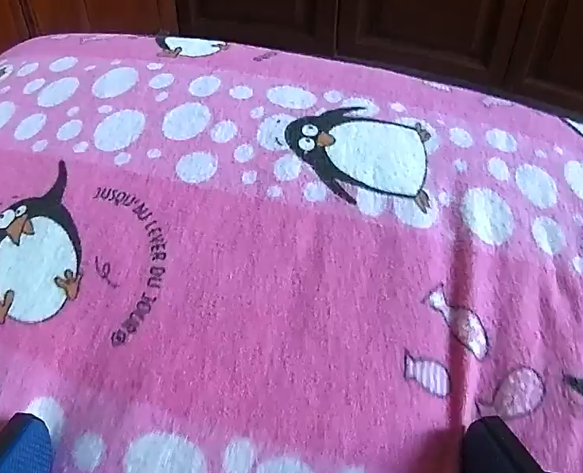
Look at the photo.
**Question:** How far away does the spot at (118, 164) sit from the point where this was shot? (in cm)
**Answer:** 17.7 cm.

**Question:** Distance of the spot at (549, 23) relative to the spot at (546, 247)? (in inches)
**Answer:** 39.0 in.

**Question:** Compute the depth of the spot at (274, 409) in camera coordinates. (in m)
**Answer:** 0.117 m.

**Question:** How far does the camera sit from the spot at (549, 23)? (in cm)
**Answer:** 88.7 cm.

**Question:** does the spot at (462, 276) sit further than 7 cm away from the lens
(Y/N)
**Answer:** Y.

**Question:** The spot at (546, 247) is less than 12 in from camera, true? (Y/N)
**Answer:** Y.

